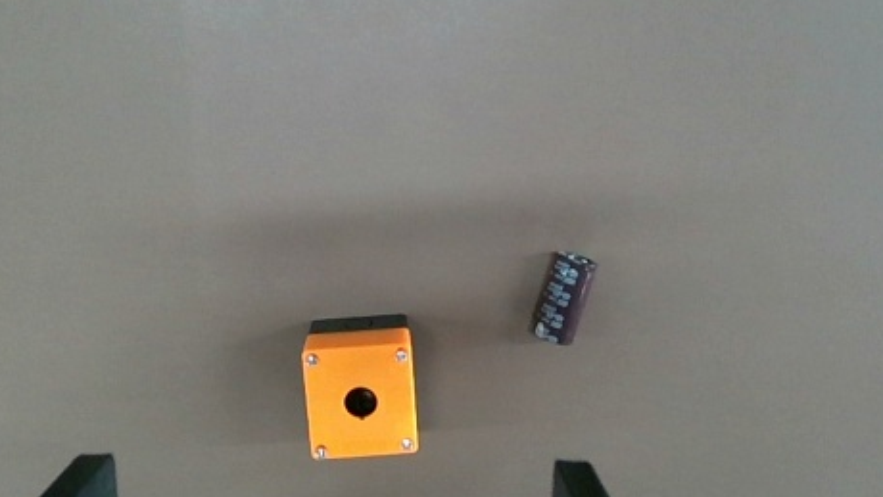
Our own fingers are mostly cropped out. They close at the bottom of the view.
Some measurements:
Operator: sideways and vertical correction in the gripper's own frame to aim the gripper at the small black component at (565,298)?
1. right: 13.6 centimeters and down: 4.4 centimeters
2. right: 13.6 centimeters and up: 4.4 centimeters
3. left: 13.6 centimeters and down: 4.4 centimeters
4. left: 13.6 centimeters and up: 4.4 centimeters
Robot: 1
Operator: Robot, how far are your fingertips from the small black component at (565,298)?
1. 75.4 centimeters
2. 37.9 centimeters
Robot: 2
